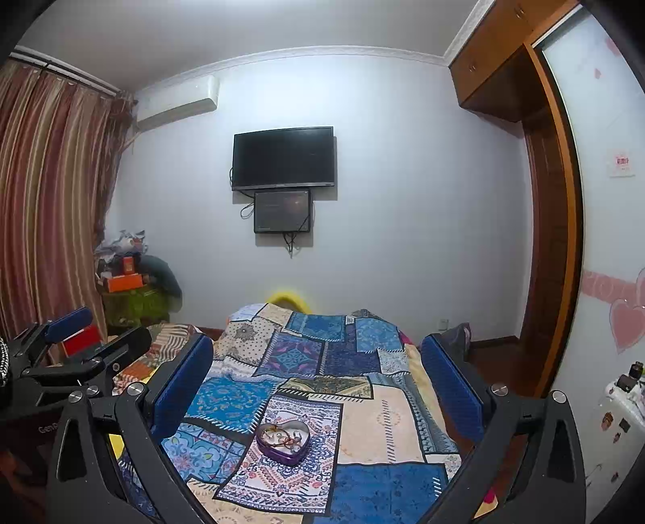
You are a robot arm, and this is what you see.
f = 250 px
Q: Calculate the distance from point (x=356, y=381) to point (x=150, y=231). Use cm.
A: 205.9cm.
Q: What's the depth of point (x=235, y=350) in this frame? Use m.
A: 0.822m.
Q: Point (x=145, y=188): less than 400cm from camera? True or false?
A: True.
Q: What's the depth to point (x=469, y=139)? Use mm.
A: 1518mm.
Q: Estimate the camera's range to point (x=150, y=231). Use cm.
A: 184.3cm.
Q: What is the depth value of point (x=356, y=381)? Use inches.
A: 25.9in.
